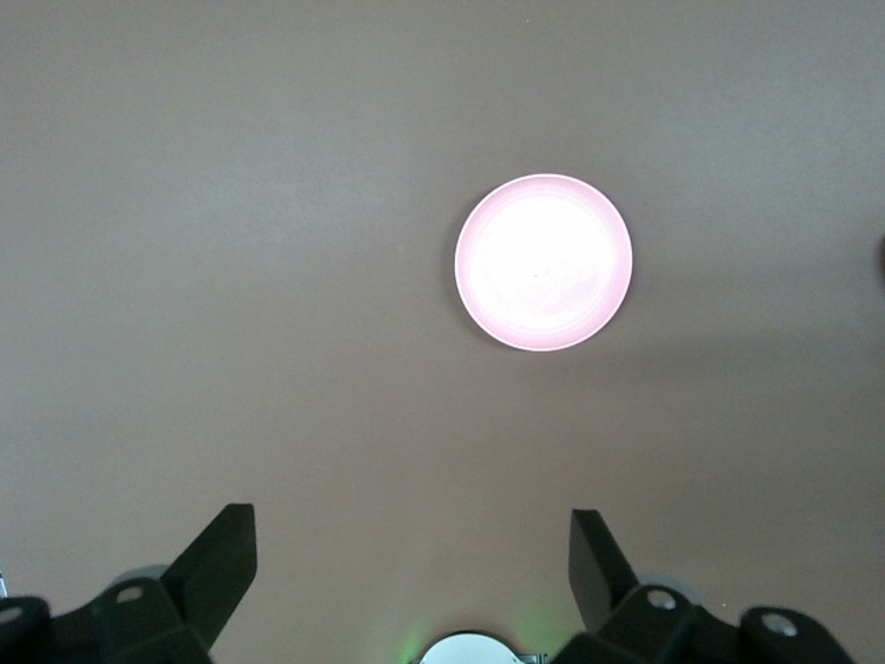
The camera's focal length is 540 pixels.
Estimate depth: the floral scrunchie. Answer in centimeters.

Not in frame.

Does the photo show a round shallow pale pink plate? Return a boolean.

True

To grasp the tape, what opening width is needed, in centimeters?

Tape not visible.

